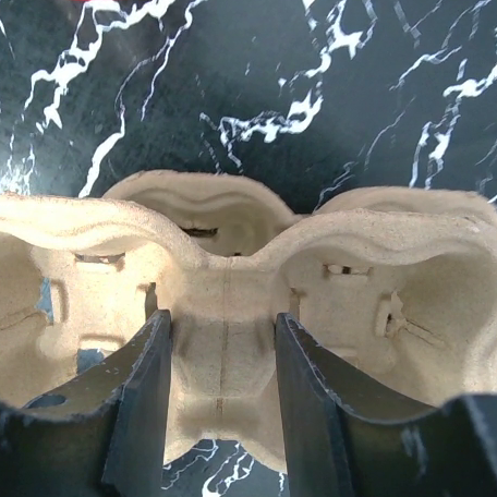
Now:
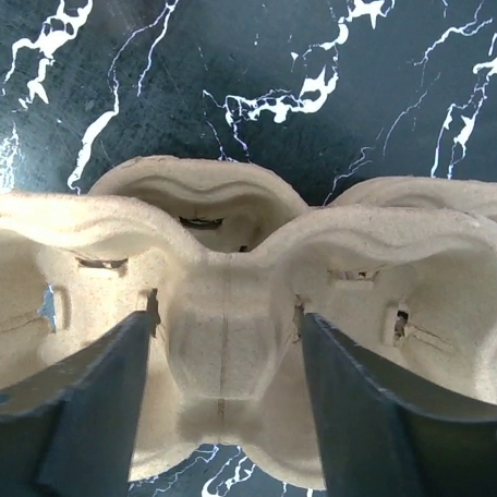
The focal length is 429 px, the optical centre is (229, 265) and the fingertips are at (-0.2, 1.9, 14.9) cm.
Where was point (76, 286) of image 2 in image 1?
[73, 279]
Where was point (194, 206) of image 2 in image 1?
[191, 215]
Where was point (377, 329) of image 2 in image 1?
[369, 321]
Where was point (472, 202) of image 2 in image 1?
[438, 207]
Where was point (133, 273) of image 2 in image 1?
[130, 267]
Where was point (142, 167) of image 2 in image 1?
[144, 180]
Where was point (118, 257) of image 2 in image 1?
[115, 253]
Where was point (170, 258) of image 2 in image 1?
[169, 256]
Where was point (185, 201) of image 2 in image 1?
[183, 210]
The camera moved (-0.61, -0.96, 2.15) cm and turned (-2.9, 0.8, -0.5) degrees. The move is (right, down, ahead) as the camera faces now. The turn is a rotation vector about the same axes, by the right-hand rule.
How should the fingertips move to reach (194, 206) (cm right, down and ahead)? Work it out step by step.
Match in image 1: (191, 215)
Lens distortion: small
Corrected for the turn = (191, 215) rotated by (2.9, -0.8, 0.5) degrees = (185, 192)
Parallax in y = 192 - 206 = -14 px
Pixels from centre = 192 - 265 = -73 px
Depth = (focal length * move down - pixels from centre * move ahead) / parallax = (429 * (-0.96) - (-73) * 2.15) / (-14) = (-411.84 - (-156.95)) / (-14) = -254.89 / (-14) = 18.2 cm
Right of the camera = (x - centre x) * depth / focal length = (194 - 229) * 18.2 / 429 = -1.5 cm
Down from the camera = (y - centre y) * depth / focal length = (206 - 265) * 18.2 / 429 = -2.5 cm
Offset = (right, down, depth) - fingertips = (-1.5, -2.5, 18.2) - (-0.2, 1.9, 14.9) = (-1.3, -4.4, 3.3) cm
Between the fingers? no
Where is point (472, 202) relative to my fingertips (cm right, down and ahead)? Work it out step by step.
Match in image 1: (438, 207)
Lens distortion: small
Corrected for the turn = (438, 207) rotated by (2.9, -0.8, 0.5) degrees = (433, 187)
Parallax in x = 433 - 472 = -39 px
Pixels from centre = 433 - 229 = 204 px
Depth = (focal length * move right - pixels from centre * move ahead) / parallax = (429 * (-0.61) - 204 * 2.15) / (-39) = (-261.69 - 438.6) / (-39) = -700.29 / (-39) = 18.0 cm
Right of the camera = (x - centre x) * depth / focal length = (472 - 229) * 18.0 / 429 = 10.2 cm
Down from the camera = (y - centre y) * depth / focal length = (202 - 265) * 18.0 / 429 = -2.6 cm
Offset = (right, down, depth) - fingertips = (10.2, -2.6, 18.0) - (-0.2, 1.9, 14.9) = (10.4, -4.5, 3.1) cm
Between the fingers? no
